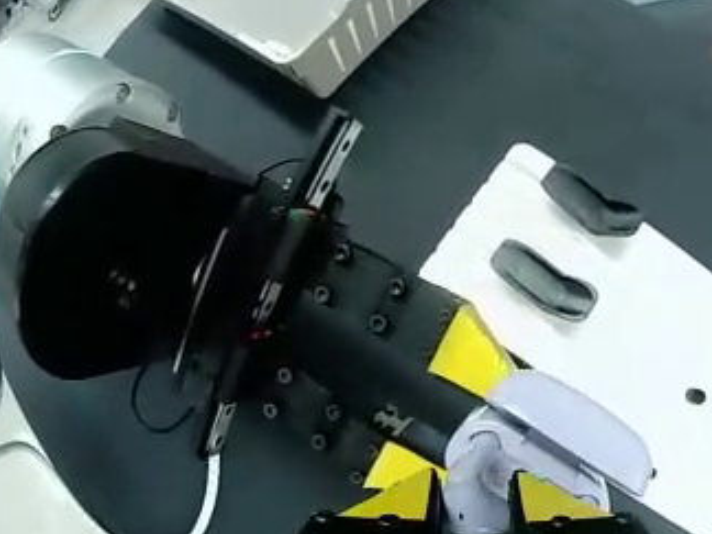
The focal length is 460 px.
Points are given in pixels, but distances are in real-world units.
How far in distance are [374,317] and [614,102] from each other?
28.4 centimetres

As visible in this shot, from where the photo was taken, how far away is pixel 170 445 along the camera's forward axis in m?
0.355

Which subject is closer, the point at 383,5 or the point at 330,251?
the point at 330,251

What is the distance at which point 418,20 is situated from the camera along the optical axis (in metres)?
0.361

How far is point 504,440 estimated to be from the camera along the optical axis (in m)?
0.110

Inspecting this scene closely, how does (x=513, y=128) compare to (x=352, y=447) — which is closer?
(x=352, y=447)

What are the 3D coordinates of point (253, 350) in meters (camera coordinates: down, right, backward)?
(0.027, -0.035, -0.151)

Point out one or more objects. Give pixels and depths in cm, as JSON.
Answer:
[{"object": "case lid", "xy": [572, 436], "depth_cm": 9.1}]

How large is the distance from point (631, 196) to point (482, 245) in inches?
4.50

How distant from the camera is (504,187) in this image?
0.982 feet

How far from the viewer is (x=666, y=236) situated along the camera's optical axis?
10.50 inches

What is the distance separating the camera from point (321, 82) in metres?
0.342

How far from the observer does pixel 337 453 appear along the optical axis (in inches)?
5.44

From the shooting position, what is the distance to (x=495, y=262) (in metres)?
0.267

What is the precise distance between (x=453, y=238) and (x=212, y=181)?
198 mm

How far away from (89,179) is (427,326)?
0.098m

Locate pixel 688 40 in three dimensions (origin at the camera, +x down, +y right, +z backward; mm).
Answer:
(-206, 268, -288)

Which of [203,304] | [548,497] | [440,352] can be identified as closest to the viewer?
[548,497]
